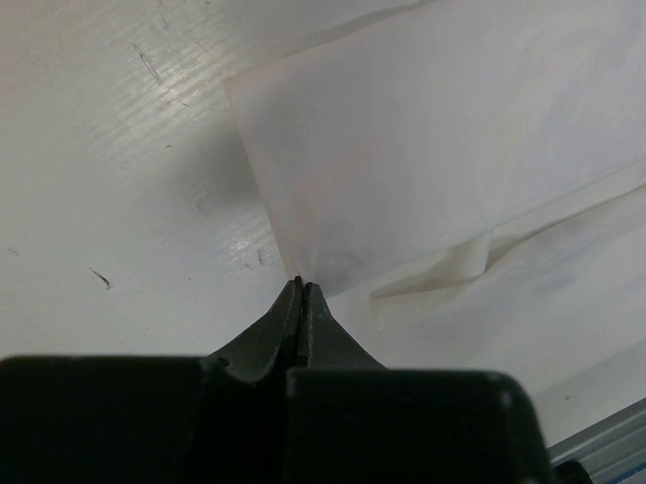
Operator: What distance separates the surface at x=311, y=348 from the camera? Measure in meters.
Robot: 0.085
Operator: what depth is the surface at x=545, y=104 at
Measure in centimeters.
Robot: 18.9
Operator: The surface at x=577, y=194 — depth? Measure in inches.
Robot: 8.5
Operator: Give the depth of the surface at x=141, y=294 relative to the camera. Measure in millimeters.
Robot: 204
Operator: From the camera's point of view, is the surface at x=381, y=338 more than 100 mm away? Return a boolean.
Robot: true
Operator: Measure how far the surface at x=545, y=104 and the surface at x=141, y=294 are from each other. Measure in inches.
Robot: 8.8
